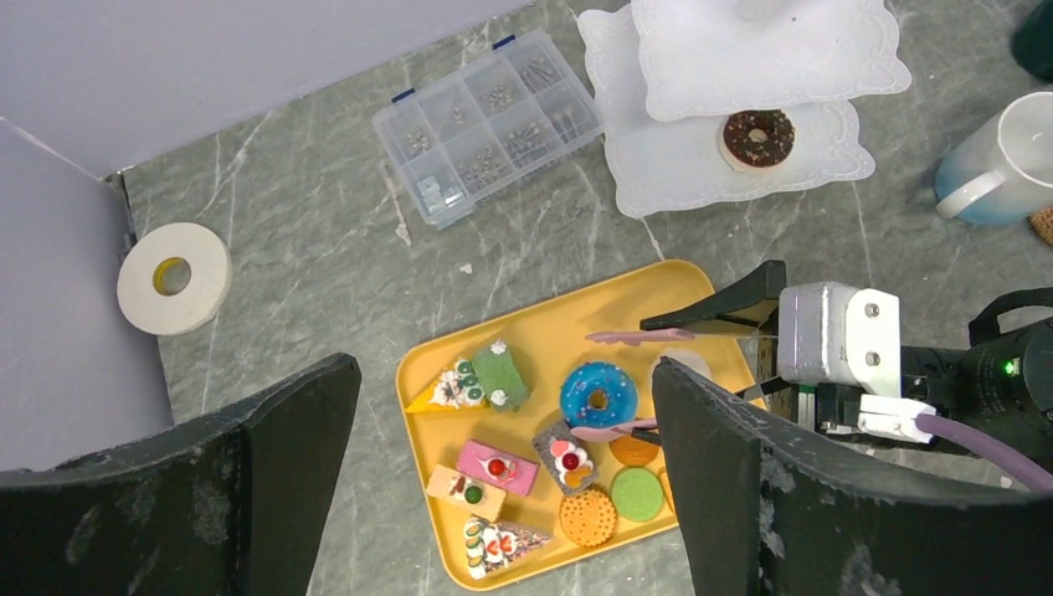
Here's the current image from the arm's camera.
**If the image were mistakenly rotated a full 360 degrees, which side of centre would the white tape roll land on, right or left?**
Left

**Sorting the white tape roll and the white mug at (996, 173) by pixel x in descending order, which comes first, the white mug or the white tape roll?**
The white mug

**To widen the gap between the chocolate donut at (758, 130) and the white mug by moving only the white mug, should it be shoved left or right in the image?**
Right

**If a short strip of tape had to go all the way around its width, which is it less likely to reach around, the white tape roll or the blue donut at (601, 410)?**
The white tape roll

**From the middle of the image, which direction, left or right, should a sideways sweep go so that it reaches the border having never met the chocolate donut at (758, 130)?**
Left

